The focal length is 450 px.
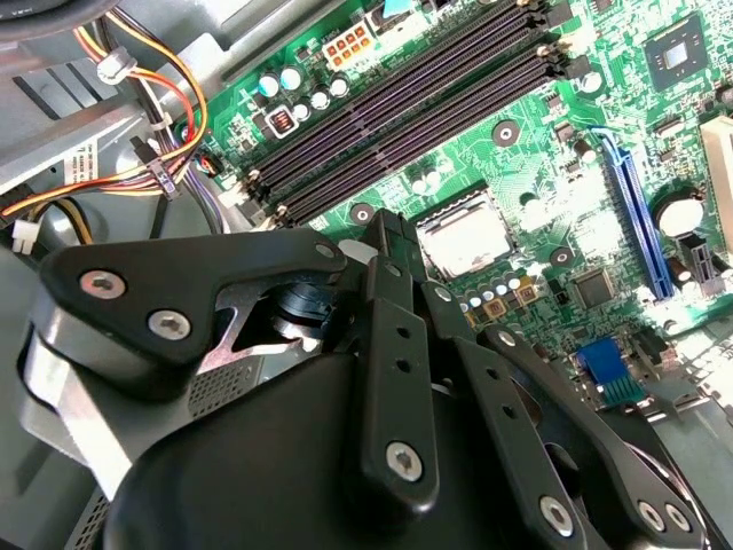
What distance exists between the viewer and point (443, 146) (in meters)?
0.203

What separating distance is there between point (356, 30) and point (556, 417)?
14.8 cm

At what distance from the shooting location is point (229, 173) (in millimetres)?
209

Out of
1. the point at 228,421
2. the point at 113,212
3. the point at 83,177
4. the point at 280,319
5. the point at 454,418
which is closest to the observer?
the point at 228,421

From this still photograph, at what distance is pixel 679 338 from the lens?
26.2 centimetres

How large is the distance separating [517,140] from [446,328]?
0.402 feet

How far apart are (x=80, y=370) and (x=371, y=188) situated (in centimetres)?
16.2

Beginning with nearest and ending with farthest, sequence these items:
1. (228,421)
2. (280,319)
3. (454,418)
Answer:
1. (228,421)
2. (454,418)
3. (280,319)

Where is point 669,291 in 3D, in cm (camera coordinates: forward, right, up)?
(23.3, 15.8, -1.0)

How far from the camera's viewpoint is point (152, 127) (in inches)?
7.16

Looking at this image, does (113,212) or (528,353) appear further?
(113,212)

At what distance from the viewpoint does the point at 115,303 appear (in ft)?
0.229

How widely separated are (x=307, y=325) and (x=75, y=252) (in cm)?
5.4

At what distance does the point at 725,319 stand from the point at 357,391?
0.272m

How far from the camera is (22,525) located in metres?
0.174

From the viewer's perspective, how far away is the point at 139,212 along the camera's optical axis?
230 mm

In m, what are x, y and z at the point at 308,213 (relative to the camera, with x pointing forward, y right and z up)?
(0.215, -0.027, 0.028)

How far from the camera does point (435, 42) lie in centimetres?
17.9

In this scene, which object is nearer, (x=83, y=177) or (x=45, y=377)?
(x=45, y=377)

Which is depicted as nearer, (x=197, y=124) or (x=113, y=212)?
(x=197, y=124)

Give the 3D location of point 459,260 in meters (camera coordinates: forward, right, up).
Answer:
(0.226, 0.047, 0.006)

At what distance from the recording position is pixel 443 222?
21.7 cm

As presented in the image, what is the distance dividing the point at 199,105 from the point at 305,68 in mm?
45
